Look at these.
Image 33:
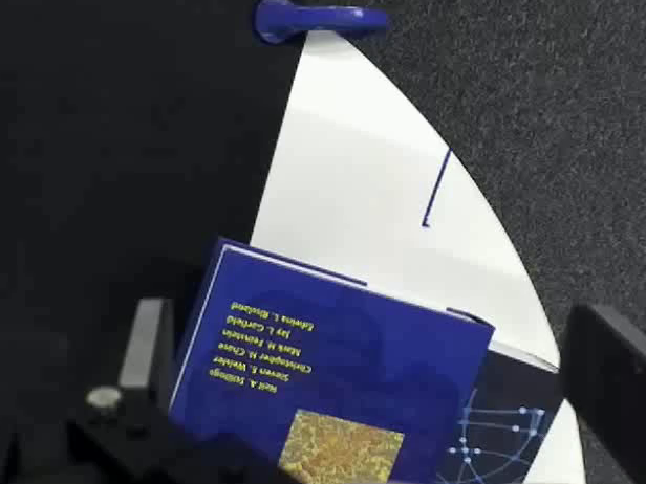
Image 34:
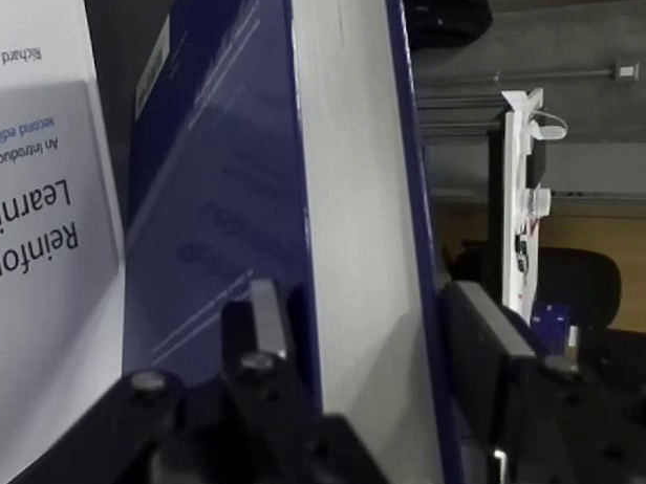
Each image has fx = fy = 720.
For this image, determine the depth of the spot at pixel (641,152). roughly 377.5 cm
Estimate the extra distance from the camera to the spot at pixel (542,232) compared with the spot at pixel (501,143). roughly 176.0 cm
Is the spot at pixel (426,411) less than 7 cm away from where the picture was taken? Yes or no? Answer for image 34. no
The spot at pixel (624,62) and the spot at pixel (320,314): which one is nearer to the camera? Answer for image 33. the spot at pixel (320,314)
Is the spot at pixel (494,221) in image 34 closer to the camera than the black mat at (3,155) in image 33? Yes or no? no
